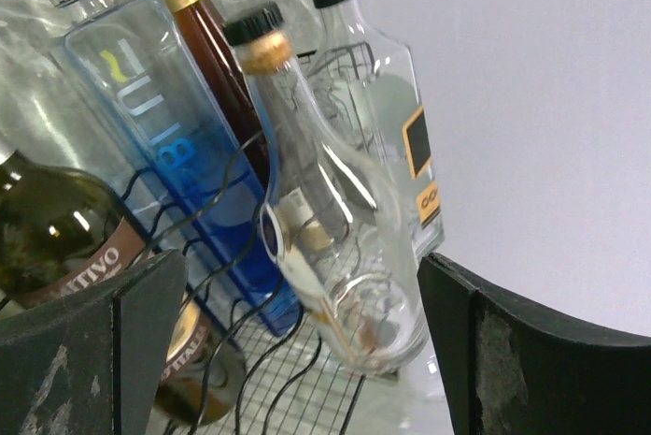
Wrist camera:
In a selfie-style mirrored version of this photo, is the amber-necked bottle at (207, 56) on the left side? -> no
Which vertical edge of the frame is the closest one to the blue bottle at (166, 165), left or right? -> left
